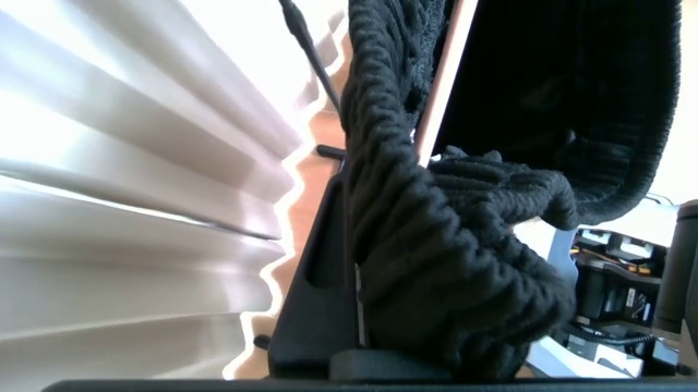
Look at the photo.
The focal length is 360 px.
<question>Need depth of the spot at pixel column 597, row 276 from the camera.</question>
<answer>0.904 metres</answer>
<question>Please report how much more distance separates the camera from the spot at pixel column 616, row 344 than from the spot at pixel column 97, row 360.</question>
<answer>0.179 metres</answer>
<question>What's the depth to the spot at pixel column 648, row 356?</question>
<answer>0.825 metres</answer>
